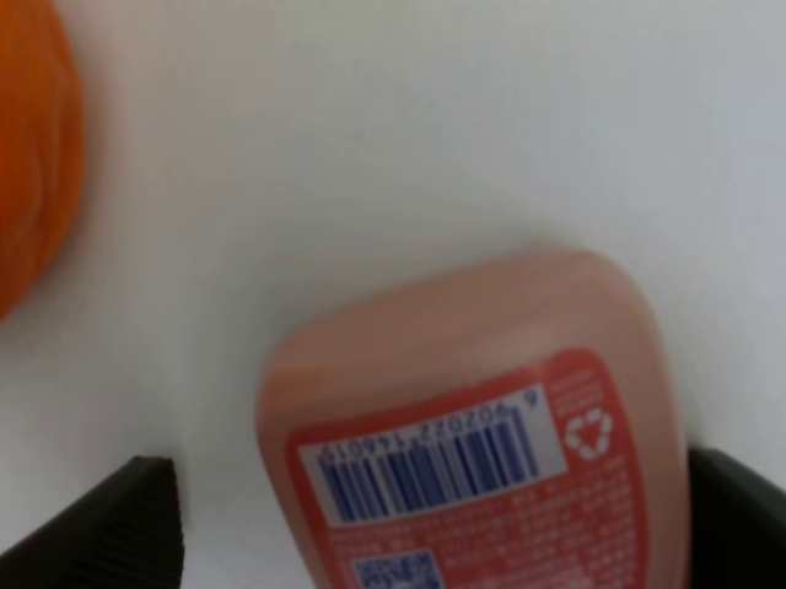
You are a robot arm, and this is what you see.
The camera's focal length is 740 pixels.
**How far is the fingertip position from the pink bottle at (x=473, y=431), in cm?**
approx. 3.2 centimetres

